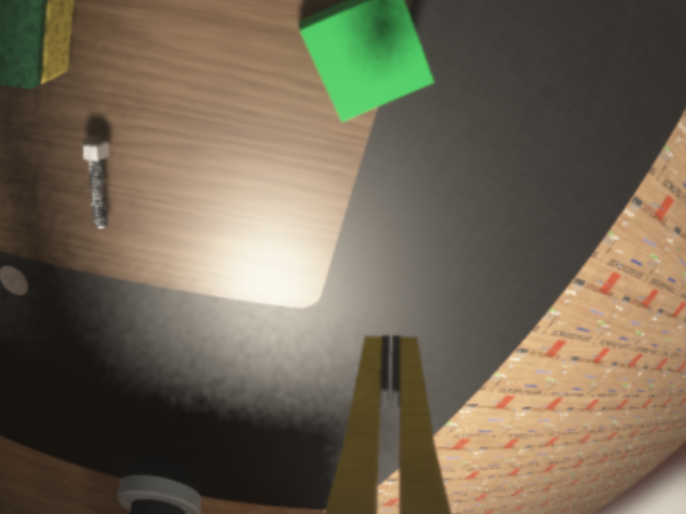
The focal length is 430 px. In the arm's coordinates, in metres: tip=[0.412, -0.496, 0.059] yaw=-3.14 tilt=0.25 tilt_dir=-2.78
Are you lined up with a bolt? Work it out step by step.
Bolt: pixel (97, 176)
Going straight down, the gripper lands at: (341, 175)
Offset right in the picture ~ -0.118 m
Offset up in the picture ~ 0.016 m
Picture right, in the arm's axes = (cos(yaw), sin(yaw)) = (cos(-3.14), sin(-3.14)) = (-1.000, -0.002)
Picture up, in the arm's axes = (-sin(yaw), cos(yaw)) = (0.002, -1.000)
Move = offset right * picture right + offset up * picture up = -0.118 * (-1.000, -0.002) + 0.016 * (0.002, -1.000) = (0.118, -0.016) m
Target = tip + move = (0.412, -0.496) + (0.118, -0.016) = (0.530, -0.512) m
Distance to move = sqrt(0.118**2 + (-0.016)**2) = 0.119 m
Lined up (within 0.02 m)? 0.119 >= 0.02, so no
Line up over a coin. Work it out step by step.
Coin: pixel (14, 279)
Going straight down, the gripper lands at: (341, 175)
Offset right in the picture ~ -0.210 m
Offset up in the picture ~ -0.046 m
Picture right, in the arm's axes = (cos(yaw), sin(yaw)) = (cos(-3.14), sin(-3.14)) = (-1.000, -0.002)
Picture up, in the arm's axes = (-sin(yaw), cos(yaw)) = (0.002, -1.000)
Move = offset right * picture right + offset up * picture up = -0.210 * (-1.000, -0.002) + (-0.046) * (0.002, -1.000) = (0.210, 0.046) m
Target = tip + move = (0.412, -0.496) + (0.210, 0.046) = (0.622, -0.450) m
Distance to move = sqrt(0.210**2 + 0.046**2) = 0.215 m
Lined up before the move (within 0.02 m)? 0.215 >= 0.02, so no
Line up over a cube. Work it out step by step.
Cube: pixel (366, 51)
Going straight down, the gripper lands at: (341, 175)
Offset right in the picture ~ 0.006 m
Offset up in the picture ~ 0.065 m
Picture right, in the arm's axes = (cos(yaw), sin(yaw)) = (cos(-3.14), sin(-3.14)) = (-1.000, -0.002)
Picture up, in the arm's axes = (-sin(yaw), cos(yaw)) = (0.002, -1.000)
Move = offset right * picture right + offset up * picture up = 0.006 * (-1.000, -0.002) + 0.065 * (0.002, -1.000) = (-0.006, -0.065) m
Target = tip + move = (0.412, -0.496) + (-0.006, -0.065) = (0.406, -0.561) m
Distance to move = sqrt((-0.006)**2 + (-0.065)**2) = 0.065 m
Lined up before the move (within 0.02 m)? 0.065 >= 0.02, so no
